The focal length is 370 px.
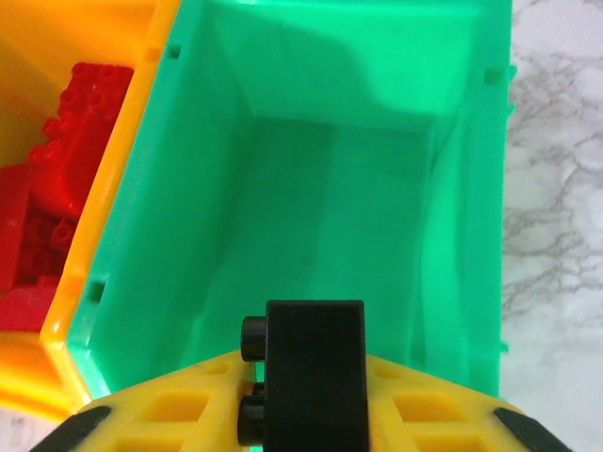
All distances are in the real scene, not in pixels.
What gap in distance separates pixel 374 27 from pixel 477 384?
126mm

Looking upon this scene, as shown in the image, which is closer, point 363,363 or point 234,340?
point 363,363

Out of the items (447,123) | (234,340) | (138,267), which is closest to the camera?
(138,267)

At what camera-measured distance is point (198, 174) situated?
156 mm

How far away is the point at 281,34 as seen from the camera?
0.493 feet

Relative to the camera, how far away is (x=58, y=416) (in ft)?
0.491

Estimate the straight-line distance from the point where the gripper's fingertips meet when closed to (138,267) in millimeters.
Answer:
67

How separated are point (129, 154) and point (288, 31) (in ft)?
0.260

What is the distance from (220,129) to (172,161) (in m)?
0.043

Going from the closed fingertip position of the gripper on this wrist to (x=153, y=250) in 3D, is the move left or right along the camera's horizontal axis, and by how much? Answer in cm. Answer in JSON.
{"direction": "left", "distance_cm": 5.3}

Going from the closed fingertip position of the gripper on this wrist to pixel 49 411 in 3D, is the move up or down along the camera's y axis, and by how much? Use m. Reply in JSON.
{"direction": "down", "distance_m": 0.039}

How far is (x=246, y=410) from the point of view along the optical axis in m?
0.073

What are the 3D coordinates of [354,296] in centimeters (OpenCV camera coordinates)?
(2.6, 3.2, 17.8)

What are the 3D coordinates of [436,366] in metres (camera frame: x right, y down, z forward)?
(0.044, 0.045, 0.120)

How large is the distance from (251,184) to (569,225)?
0.159 metres

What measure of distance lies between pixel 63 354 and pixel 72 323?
0.012m

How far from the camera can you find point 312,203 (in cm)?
19.4

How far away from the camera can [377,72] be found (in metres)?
0.161

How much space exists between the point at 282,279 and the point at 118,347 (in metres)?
0.084

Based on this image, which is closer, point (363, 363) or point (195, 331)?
point (363, 363)

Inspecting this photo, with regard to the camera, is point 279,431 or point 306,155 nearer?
point 279,431

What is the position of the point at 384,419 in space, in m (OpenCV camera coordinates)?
(0.014, 0.031, 0.061)

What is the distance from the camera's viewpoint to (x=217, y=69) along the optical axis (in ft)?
0.524

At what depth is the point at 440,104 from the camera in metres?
0.167

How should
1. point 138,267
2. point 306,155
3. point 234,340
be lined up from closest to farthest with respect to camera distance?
point 138,267 < point 234,340 < point 306,155

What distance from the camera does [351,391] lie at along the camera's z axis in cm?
6.6

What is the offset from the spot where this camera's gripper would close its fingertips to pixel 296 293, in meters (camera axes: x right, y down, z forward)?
(-0.003, -0.005, 0.089)
